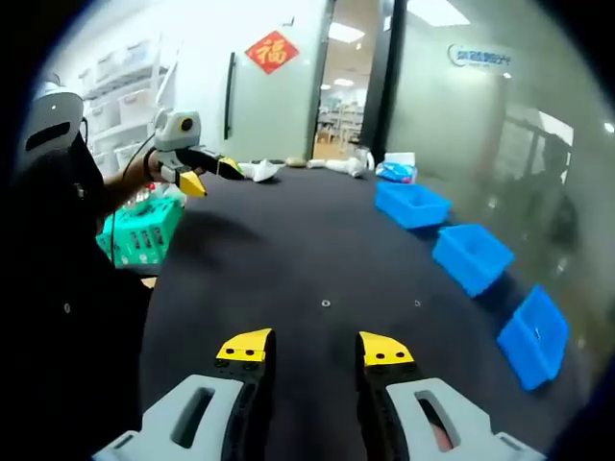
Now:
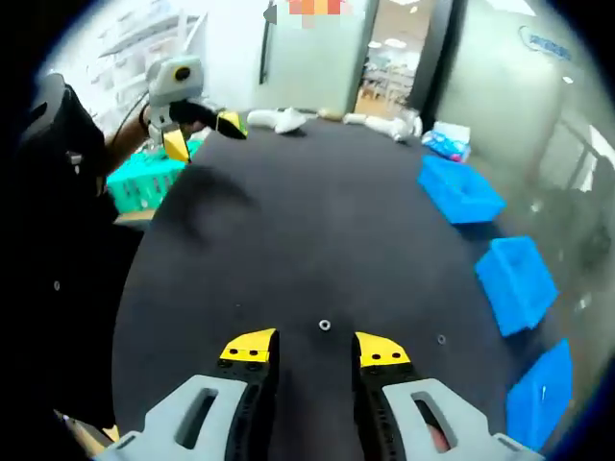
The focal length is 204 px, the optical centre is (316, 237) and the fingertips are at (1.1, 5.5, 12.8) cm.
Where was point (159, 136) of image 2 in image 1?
[172, 176]
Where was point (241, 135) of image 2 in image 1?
[240, 176]
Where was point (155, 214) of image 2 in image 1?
[165, 253]
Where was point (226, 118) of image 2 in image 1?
[226, 162]
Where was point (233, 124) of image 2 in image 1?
[233, 167]
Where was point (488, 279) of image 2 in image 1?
[446, 261]
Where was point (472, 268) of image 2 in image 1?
[430, 257]
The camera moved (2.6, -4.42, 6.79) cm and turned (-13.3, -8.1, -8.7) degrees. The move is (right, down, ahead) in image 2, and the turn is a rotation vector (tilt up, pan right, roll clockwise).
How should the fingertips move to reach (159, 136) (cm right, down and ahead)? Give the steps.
Same point in image 1: (172, 176)
Lens distortion: too large to triangulate
Depth by eye ≈ 16.2 cm
Right of the camera ≈ -18.4 cm
Down from the camera ≈ -11.8 cm
Offset = (right, down, depth) − fingertips = (-18.4, -11.8, 16.2) − (1.1, 5.5, 12.8) = (-19.5, -17.3, 3.4) cm
Would the fingertips close on that exact spot? no
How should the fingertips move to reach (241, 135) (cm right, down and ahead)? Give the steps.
Same point in image 1: (240, 176)
Lens distortion: too large to triangulate
Depth by eye ≈ 20.8 cm
Right of the camera ≈ -8.9 cm
Down from the camera ≈ -12.0 cm
Offset = (right, down, depth) − fingertips = (-8.9, -12.0, 20.8) − (1.1, 5.5, 12.8) = (-10.0, -17.5, 8.0) cm
Would the fingertips close on that exact spot? no
